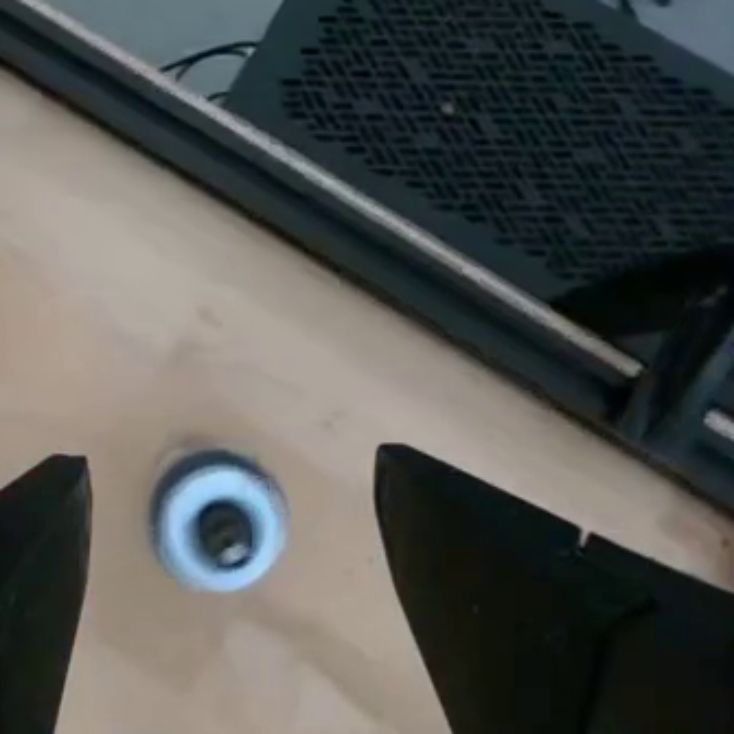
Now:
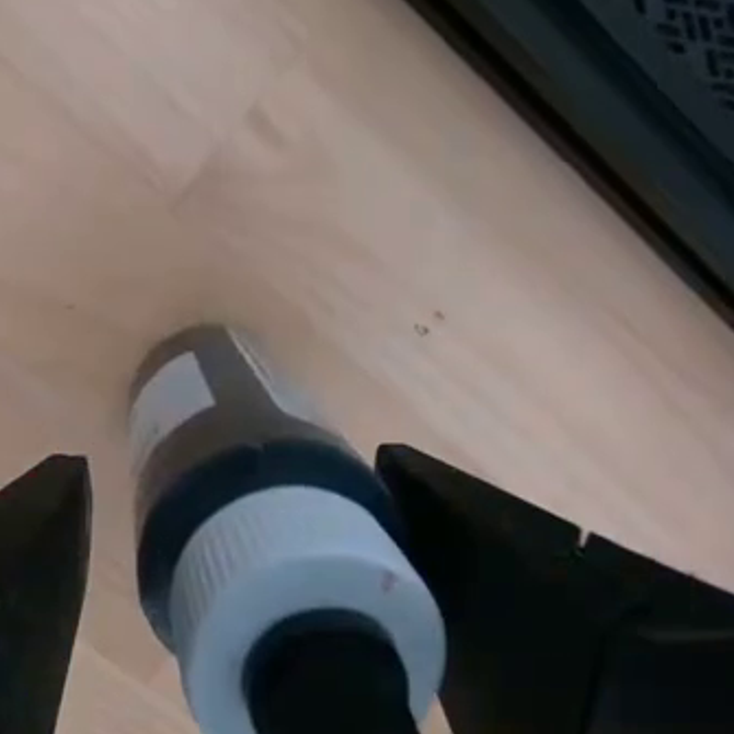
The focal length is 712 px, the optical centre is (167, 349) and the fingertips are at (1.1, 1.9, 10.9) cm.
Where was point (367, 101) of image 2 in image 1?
[266, 294]
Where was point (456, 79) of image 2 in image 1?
[316, 275]
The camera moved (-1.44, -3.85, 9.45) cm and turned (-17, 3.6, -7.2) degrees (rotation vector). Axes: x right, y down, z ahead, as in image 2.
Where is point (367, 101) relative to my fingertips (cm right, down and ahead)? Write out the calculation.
Same point in image 1: (266, 294)
Lens distortion: small
Without the rotation = (266, 294) rotated by (17, -3.6, 7.2) degrees = (246, 83)
Parallax in x = 246 - 367 = -121 px
Pixels from centre = 246 - 167 = 79 px
Depth = (focal length * move right - pixels from centre * move ahead) / parallax = (712 * (-1.44) - 79 * 9.45) / (-121) = (-1025.28 - 746.55) / (-121) = -1771.83 / (-121) = 14.6 cm
Right of the camera = (x - centre x) * depth / focal length = (367 - 167) * 14.6 / 712 = 4.1 cm
Down from the camera = (y - centre y) * depth / focal length = (101 - 349) * 14.6 / 712 = -5.1 cm
Offset = (right, down, depth) - fingertips = (4.1, -5.1, 14.6) - (1.1, 1.9, 10.9) = (3.0, -7.0, 3.7) cm
Between the fingers? no
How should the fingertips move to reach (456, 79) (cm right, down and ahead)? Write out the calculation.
Same point in image 1: (316, 275)
Lens distortion: small
Without the rotation = (316, 275) rotated by (17, -3.6, 7.2) degrees = (301, 69)
Parallax in x = 301 - 456 = -155 px
Pixels from centre = 301 - 167 = 134 px
Depth = (focal length * move right - pixels from centre * move ahead) / parallax = (712 * (-1.44) - 134 * 9.45) / (-155) = (-1025.28 - 1266.3) / (-155) = -2291.58 / (-155) = 14.8 cm
Right of the camera = (x - centre x) * depth / focal length = (456 - 167) * 14.8 / 712 = 6.0 cm
Down from the camera = (y - centre y) * depth / focal length = (79 - 349) * 14.8 / 712 = -5.6 cm
Offset = (right, down, depth) - fingertips = (6.0, -5.6, 14.8) - (1.1, 1.9, 10.9) = (4.9, -7.5, 3.9) cm
Between the fingers? no
